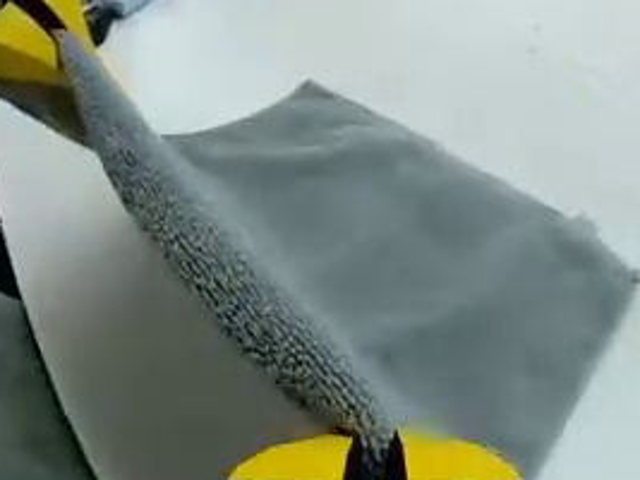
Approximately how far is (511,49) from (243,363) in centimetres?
45.5

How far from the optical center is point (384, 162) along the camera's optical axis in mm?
398

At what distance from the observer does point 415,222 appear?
0.357m

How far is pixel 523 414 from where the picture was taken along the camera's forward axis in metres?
0.263

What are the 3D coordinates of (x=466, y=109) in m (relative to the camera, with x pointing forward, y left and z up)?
(0.448, -0.136, 0.121)

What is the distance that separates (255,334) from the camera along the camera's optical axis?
0.139m

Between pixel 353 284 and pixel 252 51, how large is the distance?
32.2cm

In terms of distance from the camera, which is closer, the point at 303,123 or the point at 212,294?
the point at 212,294

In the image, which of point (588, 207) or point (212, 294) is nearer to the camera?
point (212, 294)

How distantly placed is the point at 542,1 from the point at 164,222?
681 mm

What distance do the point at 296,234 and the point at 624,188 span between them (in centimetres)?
27.9

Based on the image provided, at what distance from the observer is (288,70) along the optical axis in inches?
19.50

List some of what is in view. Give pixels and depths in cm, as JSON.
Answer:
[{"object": "towel", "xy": [372, 260], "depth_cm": 33.8}]

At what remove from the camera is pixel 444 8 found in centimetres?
59.1

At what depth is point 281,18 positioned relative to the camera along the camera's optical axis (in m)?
0.578

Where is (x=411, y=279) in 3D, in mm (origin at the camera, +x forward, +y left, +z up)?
(327, -59, -26)

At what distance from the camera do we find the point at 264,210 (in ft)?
1.211

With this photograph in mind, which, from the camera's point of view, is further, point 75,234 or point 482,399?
point 75,234
